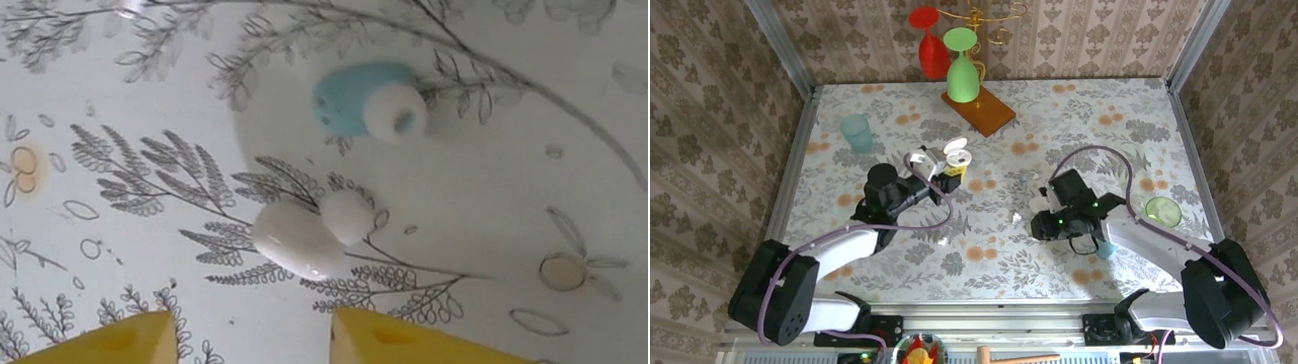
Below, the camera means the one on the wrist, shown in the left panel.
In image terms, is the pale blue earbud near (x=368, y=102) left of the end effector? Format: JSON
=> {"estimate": false}
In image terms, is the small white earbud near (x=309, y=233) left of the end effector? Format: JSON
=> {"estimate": false}
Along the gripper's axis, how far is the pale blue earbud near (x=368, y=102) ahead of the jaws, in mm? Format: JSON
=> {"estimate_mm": 37}
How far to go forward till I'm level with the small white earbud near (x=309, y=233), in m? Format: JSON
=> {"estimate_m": 0.037}
